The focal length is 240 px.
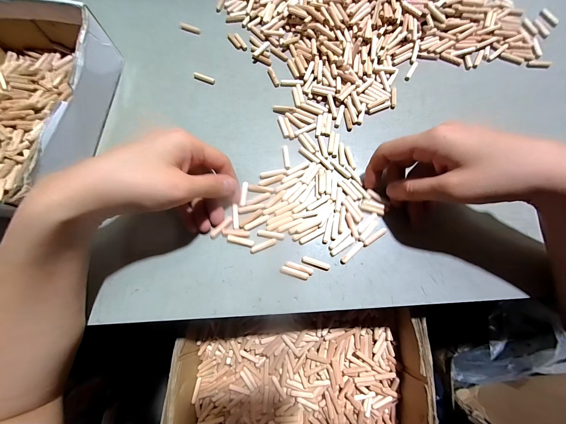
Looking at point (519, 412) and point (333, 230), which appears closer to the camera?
point (333, 230)

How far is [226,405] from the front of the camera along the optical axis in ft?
1.042

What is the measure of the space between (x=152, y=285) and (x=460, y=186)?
293 mm

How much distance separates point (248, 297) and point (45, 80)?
36.4 cm

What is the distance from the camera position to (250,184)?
270 millimetres

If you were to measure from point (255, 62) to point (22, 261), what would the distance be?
1.047 ft

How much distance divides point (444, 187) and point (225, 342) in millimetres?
327

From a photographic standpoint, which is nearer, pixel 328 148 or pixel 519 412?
pixel 328 148

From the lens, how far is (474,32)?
322mm

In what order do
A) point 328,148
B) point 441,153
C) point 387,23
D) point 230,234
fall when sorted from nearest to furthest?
point 441,153, point 230,234, point 328,148, point 387,23

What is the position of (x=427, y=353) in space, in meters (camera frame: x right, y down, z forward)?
(0.166, 0.162, 0.272)

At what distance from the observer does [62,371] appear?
21.9 cm

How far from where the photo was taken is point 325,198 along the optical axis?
26.3cm

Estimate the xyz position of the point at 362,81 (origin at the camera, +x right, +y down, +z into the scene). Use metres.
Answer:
(0.102, -0.168, 0.305)

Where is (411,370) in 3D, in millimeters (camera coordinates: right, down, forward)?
(160, 197, 296)

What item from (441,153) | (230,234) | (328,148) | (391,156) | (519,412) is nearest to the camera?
(441,153)

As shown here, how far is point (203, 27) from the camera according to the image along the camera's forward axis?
0.335m

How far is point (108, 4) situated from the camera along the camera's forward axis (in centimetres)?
33.5

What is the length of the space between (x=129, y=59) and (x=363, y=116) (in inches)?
12.43

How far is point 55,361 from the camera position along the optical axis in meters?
0.204

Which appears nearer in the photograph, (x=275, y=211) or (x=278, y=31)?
(x=275, y=211)

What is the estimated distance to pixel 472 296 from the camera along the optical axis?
0.239m

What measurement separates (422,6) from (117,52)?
0.404 meters
